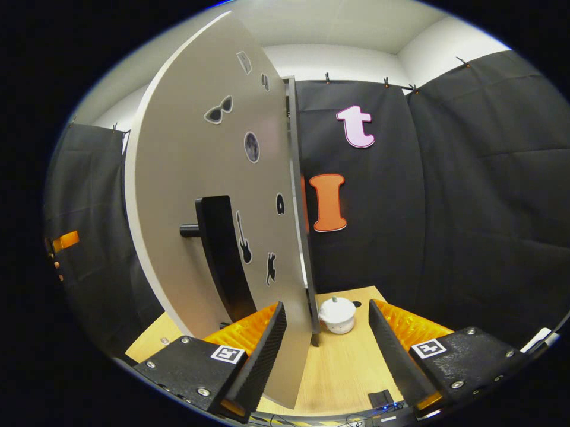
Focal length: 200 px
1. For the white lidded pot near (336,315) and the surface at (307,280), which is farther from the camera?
The white lidded pot near (336,315)
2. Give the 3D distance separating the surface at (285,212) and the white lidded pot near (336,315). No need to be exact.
475 millimeters
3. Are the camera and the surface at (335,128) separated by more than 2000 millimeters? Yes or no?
No
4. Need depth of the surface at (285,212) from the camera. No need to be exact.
386 millimeters
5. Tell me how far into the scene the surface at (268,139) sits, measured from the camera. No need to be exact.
318 millimeters
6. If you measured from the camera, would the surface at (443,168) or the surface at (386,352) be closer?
The surface at (386,352)
